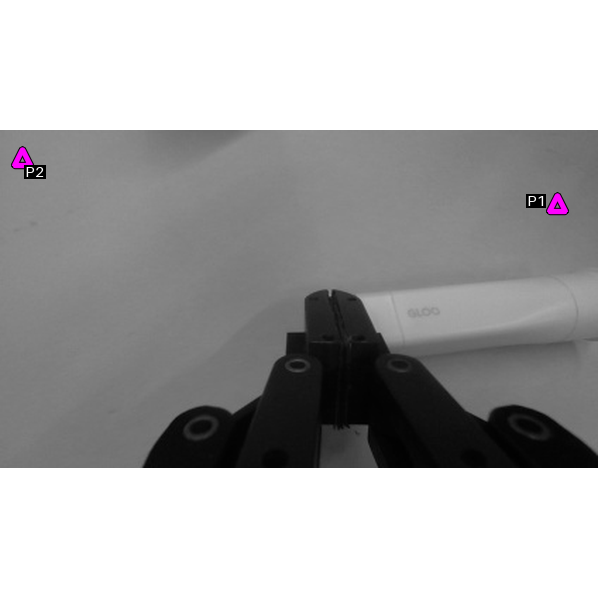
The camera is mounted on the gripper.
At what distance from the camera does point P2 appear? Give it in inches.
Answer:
5.8 inches
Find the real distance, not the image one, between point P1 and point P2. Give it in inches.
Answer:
10.4 inches
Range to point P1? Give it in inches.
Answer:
6.0 inches
